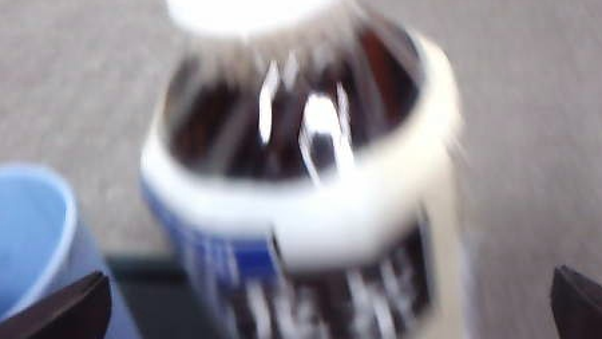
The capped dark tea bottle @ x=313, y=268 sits 0.017 meters from the gripper's fingertips.
